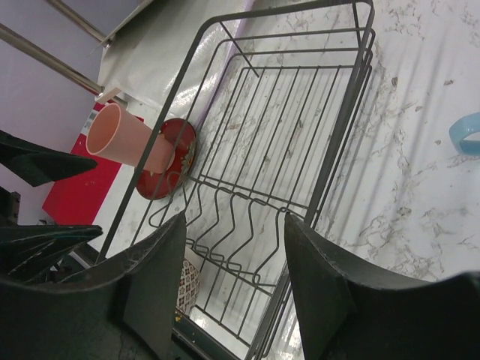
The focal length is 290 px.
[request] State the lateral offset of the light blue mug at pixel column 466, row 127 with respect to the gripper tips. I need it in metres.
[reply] 0.170 m to the right
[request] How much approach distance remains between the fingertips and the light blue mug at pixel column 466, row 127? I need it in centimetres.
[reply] Approx. 8.7 cm
